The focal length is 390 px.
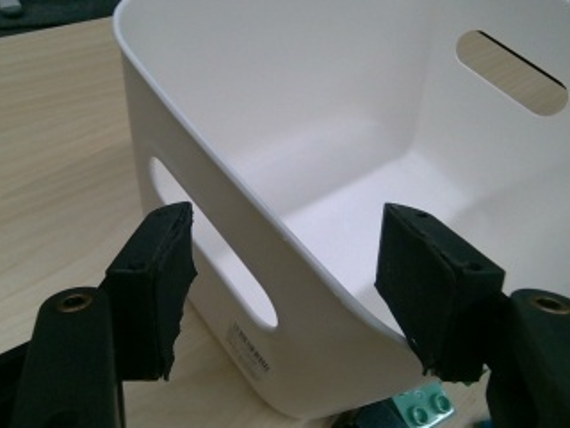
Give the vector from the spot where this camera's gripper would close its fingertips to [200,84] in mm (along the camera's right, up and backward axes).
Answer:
(-47, 78, -93)

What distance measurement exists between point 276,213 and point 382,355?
19.8cm

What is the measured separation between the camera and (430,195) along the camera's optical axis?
0.338m

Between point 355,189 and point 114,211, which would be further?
point 355,189

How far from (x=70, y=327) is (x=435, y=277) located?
0.067 meters

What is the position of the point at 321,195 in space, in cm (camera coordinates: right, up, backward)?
(2.8, 1.5, -30.4)

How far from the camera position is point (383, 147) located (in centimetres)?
35.9

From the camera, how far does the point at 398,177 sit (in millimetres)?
342

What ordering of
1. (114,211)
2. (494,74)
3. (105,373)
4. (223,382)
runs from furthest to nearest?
1. (494,74)
2. (114,211)
3. (223,382)
4. (105,373)

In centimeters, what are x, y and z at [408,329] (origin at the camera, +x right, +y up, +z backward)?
(2.7, -2.6, -8.8)

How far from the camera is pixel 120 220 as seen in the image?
0.831ft

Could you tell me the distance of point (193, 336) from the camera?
223mm

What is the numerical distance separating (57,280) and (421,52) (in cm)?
30.7

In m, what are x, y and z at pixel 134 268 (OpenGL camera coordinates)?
(-0.028, -0.010, -0.071)

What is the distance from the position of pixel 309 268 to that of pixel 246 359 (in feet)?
0.336

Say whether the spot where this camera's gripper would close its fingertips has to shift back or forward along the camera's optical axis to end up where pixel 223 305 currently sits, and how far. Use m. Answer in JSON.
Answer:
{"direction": "forward", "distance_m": 0.057}

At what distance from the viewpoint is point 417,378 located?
9.5 centimetres

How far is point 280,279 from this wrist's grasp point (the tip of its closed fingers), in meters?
0.012

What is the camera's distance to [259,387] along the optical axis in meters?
0.194

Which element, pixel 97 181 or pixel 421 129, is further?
pixel 421 129

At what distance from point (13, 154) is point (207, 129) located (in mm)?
149

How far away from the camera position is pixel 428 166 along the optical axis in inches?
13.79

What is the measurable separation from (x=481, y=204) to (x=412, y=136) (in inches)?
3.19

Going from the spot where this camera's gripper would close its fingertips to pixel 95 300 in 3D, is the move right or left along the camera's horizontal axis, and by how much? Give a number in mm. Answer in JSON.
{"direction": "left", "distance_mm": 34}

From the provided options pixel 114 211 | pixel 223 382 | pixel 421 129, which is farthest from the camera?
pixel 421 129

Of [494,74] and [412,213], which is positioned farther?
[494,74]

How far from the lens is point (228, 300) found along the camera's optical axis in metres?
0.162
